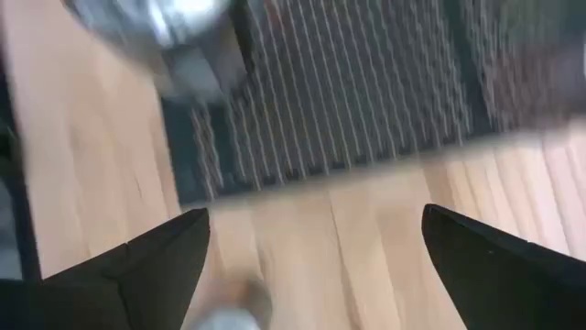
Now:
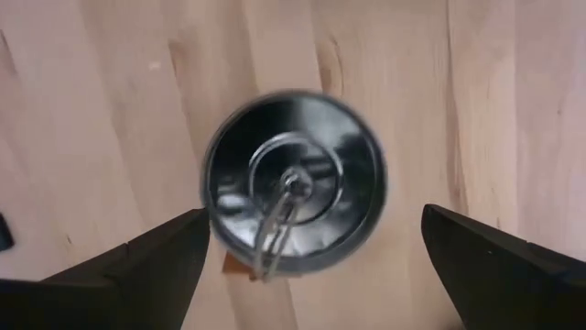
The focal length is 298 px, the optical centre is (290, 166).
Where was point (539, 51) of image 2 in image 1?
[398, 238]
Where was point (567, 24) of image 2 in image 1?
[411, 221]
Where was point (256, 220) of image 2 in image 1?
out of view
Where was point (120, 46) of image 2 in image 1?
hidden
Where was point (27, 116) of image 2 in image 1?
hidden
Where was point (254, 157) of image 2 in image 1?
out of view
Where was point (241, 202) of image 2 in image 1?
out of view
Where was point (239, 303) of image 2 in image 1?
out of view
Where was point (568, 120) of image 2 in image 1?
[428, 280]
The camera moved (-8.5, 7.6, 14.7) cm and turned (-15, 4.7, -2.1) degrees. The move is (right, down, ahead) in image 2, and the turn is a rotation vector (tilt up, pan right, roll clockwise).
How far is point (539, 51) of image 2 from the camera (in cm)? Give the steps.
Same point in image 1: (398, 238)
Lens distortion: small
Corrected for the turn = (398, 238) rotated by (15, -4.7, 2.1) degrees = (367, 161)
Parallax in x = 367 - 539 = -172 px
Pixels from centre = 367 - 290 = 77 px
Depth = (focal length · move right - pixels from centre · move ahead) / parallax = (298 · (-8.5) - 77 · 14.7) / (-172) = (-2533 - 1131.9) / (-172) = -3664.9 / (-172) = 21.3 cm
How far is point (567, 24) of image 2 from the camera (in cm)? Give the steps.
Same point in image 1: (411, 221)
Lens distortion: small
Corrected for the turn = (411, 221) rotated by (15, -4.7, 2.1) degrees = (381, 146)
Parallax in x = 381 - 567 = -186 px
Pixels from centre = 381 - 290 = 91 px
Depth = (focal length · move right - pixels from centre · move ahead) / parallax = (298 · (-8.5) - 91 · 14.7) / (-186) = (-2533 - 1337.7) / (-186) = -3870.7 / (-186) = 20.8 cm
